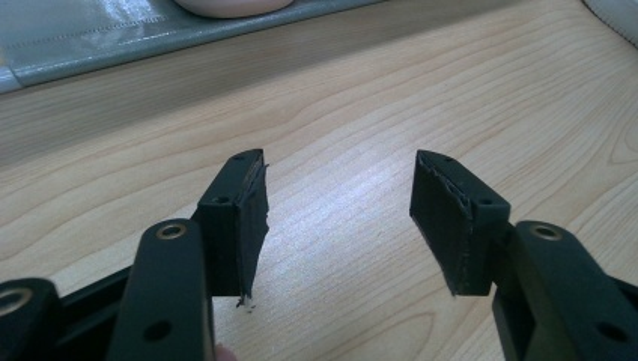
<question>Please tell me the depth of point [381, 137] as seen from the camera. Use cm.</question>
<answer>Approximately 19.1 centimetres.</answer>
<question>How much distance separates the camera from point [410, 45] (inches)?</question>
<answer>Approximately 9.6 inches.</answer>
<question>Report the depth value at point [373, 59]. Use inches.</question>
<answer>Approximately 9.0 inches.</answer>
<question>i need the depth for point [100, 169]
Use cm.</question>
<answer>Approximately 14.9 centimetres.</answer>
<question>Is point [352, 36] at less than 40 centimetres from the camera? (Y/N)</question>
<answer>Y.</answer>
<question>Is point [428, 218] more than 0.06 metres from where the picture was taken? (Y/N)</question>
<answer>Y.</answer>
